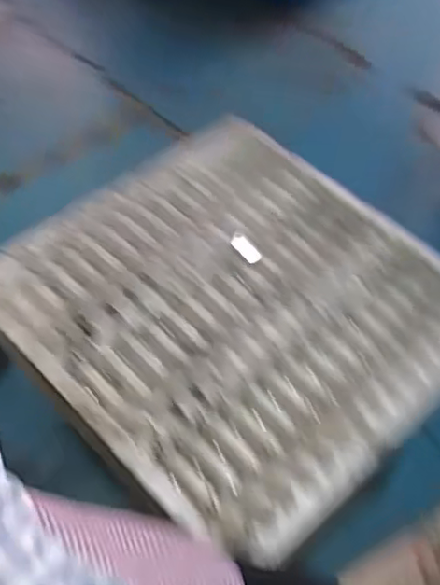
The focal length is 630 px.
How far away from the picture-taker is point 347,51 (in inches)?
108.47

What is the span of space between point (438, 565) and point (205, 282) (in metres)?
0.49

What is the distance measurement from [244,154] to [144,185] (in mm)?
182

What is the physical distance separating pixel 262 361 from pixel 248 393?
0.04 m

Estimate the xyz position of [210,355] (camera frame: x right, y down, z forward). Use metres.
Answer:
(-0.012, 0.086, 0.843)

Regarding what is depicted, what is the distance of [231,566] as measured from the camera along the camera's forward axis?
56.1cm

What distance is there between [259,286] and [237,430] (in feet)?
0.74

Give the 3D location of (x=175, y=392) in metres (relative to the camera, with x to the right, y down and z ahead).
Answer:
(-0.056, 0.126, 0.785)

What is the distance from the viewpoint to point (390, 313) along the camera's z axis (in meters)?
0.92

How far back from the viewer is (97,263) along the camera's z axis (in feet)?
3.05

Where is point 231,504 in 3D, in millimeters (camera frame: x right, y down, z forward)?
(13, 244, 712)

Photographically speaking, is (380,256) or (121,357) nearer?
(121,357)

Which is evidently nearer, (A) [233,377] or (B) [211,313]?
(A) [233,377]

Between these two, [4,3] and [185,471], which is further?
[4,3]

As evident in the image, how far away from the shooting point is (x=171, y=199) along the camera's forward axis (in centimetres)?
105.7

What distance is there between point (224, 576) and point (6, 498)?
0.905 ft

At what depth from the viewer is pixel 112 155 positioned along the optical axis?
6.752 ft

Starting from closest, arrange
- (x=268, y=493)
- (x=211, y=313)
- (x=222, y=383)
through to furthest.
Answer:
(x=268, y=493) → (x=222, y=383) → (x=211, y=313)

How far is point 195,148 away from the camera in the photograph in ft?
3.74

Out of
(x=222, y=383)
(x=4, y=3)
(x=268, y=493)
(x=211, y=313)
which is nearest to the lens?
(x=268, y=493)

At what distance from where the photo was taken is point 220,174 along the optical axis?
1090mm

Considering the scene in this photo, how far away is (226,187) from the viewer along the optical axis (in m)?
1.07

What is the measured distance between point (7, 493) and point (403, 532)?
26.19 inches
